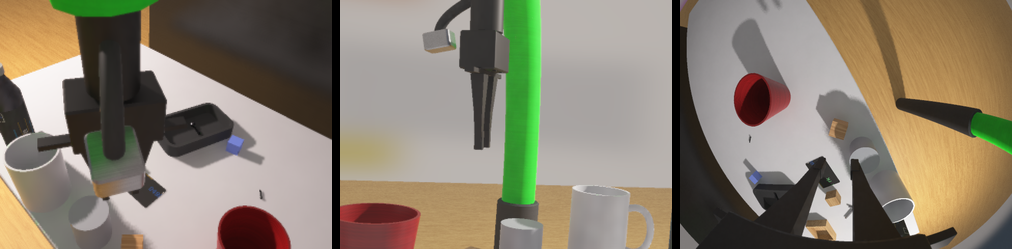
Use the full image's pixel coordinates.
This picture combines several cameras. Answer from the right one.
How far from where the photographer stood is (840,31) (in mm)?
810

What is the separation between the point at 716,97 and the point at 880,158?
524 mm

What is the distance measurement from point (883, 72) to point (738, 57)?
2.811 feet

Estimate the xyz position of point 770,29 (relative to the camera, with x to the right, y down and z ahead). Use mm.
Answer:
(-189, -239, 242)

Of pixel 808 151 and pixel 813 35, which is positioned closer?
pixel 813 35

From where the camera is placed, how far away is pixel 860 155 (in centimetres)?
24.2

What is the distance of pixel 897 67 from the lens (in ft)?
2.826

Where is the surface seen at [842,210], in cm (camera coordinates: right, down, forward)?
(-1.0, 26.2, 35.2)

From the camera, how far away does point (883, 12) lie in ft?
2.487

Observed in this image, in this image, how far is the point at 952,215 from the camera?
1.246m

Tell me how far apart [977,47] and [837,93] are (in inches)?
65.45

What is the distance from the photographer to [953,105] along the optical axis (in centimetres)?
36.0

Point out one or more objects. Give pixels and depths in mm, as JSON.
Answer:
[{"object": "cube", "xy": [833, 198], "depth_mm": 304}, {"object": "mug", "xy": [890, 191], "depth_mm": 235}, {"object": "tray", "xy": [769, 197], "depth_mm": 348}, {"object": "cylinder", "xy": [864, 154], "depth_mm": 241}, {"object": "block", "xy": [838, 128], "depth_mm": 263}, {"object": "hex key", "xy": [850, 213], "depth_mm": 347}]

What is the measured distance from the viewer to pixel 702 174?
29.6 centimetres

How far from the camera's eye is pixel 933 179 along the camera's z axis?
1.071 metres

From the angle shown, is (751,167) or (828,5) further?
(828,5)

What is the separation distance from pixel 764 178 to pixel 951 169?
1.562m

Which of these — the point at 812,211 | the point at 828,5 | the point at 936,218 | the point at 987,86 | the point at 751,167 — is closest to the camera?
the point at 751,167
